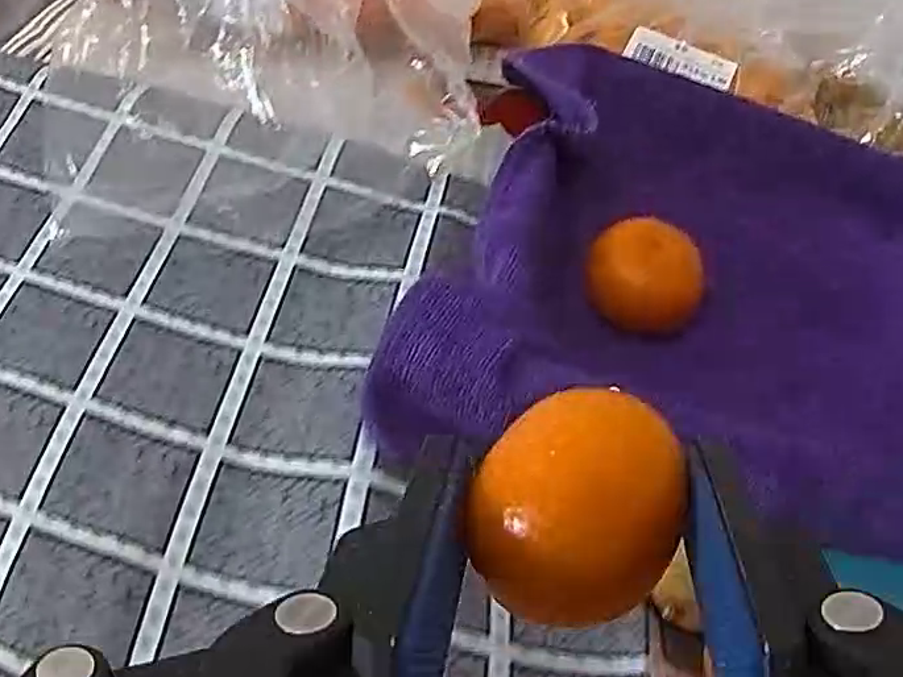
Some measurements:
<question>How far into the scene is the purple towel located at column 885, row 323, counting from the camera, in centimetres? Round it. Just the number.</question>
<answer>33</answer>
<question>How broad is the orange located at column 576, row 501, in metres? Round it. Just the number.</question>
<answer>0.03</answer>
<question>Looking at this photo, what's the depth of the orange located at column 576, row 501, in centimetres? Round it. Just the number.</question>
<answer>10</answer>
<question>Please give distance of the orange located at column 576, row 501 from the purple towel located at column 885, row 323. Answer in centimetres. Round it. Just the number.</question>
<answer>27</answer>
